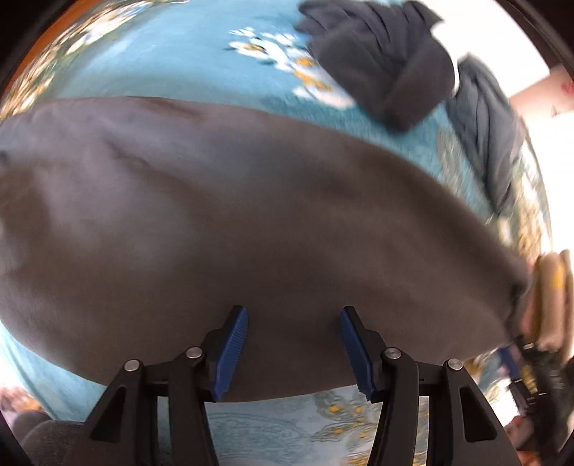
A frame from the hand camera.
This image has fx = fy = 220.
Q: What's nearer the camera in this picture, the brown-grey garment at (222, 229) or the point at (446, 257)?
A: The brown-grey garment at (222, 229)
Q: Quick one: the point at (161, 206) nearer the lens than the point at (386, 188)? (yes/no)
A: Yes
Q: Please tell me the depth of the point at (362, 402) as seen from the camera. Answer in mm.
A: 157 mm
Q: Tell me how far into the scene the point at (162, 149) sits, measured from the camera. Answer in mm.
A: 130 mm
Q: In the actual world, the brown-grey garment at (222, 229) is how far from the point at (362, 402) in mm?
A: 186 mm
Q: I want to know how far the point at (216, 299) is from the camera. Answer in mm.
A: 123 mm
Q: Camera distance of the point at (384, 385) in mm?
A: 61 mm
